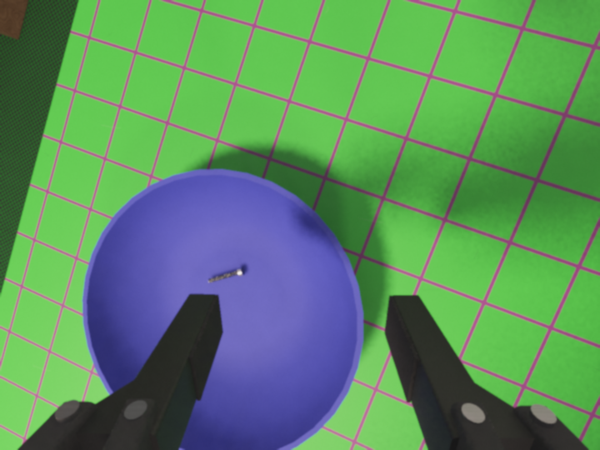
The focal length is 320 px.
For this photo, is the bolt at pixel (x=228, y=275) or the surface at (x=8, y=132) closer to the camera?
the bolt at pixel (x=228, y=275)
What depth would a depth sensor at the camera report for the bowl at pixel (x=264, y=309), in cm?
20.3 cm
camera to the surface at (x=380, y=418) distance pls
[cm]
19.8 cm
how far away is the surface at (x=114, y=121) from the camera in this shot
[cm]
22.0 cm
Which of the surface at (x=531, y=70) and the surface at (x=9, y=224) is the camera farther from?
the surface at (x=9, y=224)
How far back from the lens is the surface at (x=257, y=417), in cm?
19.0 cm
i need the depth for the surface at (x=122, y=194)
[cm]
22.1 cm
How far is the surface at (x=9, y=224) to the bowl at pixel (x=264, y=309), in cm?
155.9 cm
